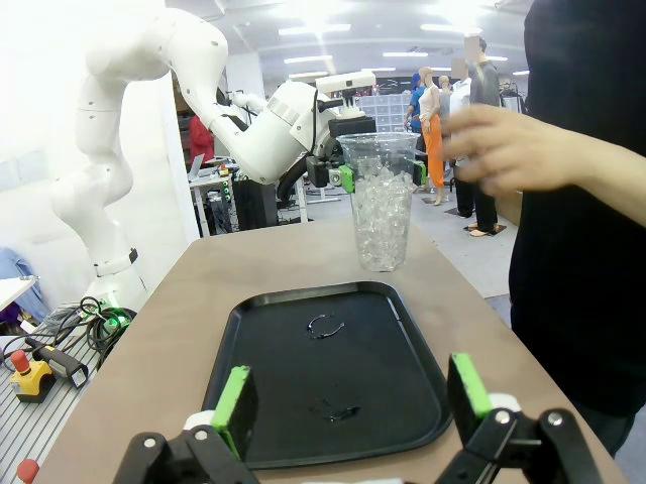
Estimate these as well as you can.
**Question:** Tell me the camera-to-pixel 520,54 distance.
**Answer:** Around 5.10 metres

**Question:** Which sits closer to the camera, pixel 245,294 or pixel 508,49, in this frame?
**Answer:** Pixel 245,294

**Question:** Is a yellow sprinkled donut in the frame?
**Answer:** Nope

